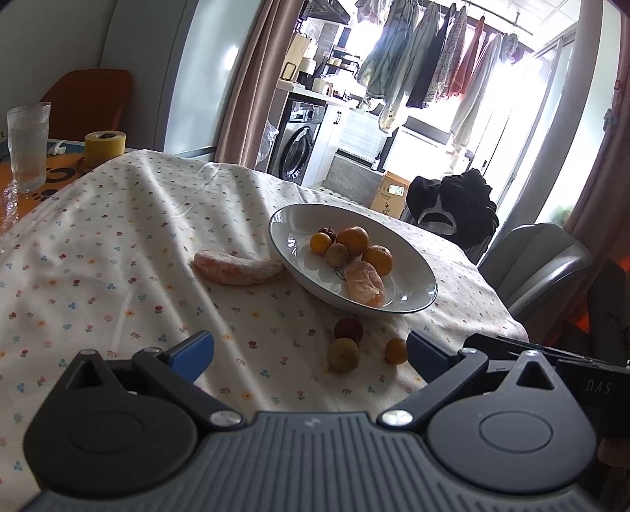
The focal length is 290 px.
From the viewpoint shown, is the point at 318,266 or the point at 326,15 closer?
the point at 318,266

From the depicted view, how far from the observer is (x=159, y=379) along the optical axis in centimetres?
7.2

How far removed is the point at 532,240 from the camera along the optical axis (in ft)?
2.937

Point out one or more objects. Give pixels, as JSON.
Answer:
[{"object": "glass", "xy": [28, 146]}]

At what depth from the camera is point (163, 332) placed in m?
0.198

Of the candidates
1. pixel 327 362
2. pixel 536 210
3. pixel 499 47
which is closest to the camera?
pixel 327 362

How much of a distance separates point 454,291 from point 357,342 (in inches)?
9.19

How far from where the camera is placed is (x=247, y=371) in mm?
195

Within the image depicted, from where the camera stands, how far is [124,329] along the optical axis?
0.186 metres

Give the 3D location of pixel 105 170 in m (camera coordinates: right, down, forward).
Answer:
(-0.312, -0.140, 0.348)

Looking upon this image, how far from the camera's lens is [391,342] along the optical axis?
250 millimetres

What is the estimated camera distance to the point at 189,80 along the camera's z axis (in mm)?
794

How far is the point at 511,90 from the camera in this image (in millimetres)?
1521

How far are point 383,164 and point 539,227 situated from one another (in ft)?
6.490

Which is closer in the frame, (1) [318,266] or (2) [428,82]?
(1) [318,266]

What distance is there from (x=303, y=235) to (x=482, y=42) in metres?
2.228

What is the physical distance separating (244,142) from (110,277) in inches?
44.31

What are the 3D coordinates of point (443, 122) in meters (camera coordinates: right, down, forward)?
(1.203, -1.265, 2.232)
